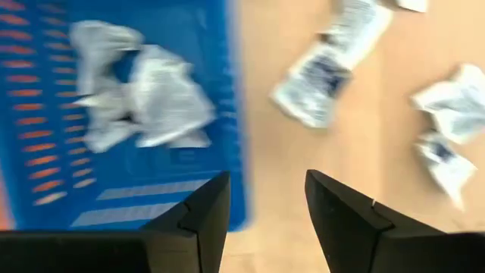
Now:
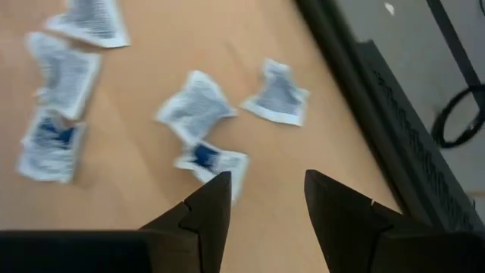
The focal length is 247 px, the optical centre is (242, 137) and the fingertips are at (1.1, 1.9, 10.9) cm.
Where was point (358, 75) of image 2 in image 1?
out of view
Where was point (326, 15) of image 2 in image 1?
out of view
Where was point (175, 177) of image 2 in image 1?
[400, 161]
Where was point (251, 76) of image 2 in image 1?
out of view
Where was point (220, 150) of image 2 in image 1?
[457, 155]
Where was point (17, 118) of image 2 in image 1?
[286, 47]
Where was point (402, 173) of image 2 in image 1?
out of view
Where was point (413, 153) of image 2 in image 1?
out of view
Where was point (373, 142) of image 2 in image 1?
out of view
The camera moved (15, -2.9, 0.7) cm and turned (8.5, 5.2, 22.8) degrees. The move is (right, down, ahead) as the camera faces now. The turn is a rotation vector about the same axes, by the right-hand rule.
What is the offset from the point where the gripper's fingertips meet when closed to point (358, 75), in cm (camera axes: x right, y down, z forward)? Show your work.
Match in image 1: out of view, so can't triangulate
Depth by eye ≈ 18.7 cm
Right of the camera = (x - centre x) · depth / focal length = (358 - 242) · 18.7 / 247 = 8.8 cm
Down from the camera = (y - centre y) · depth / focal length = (75 - 137) · 18.7 / 247 = -4.7 cm
From the fingertips = (right, down, depth) - fingertips = (8.8, -4.7, 18.7) - (1.1, 1.9, 10.9) = (7.7, -6.6, 7.8) cm
Is that point where the fingertips would close? no
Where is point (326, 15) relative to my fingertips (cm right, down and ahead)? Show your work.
Match in image 1: out of view, so can't triangulate
Depth by eye ≈ 18.8 cm
Right of the camera ≈ 6.5 cm
Down from the camera ≈ -9.4 cm
From the fingertips = (right, down, depth) - fingertips = (6.5, -9.4, 18.8) - (1.1, 1.9, 10.9) = (5.4, -11.3, 7.9) cm
Is that point where the fingertips would close? no
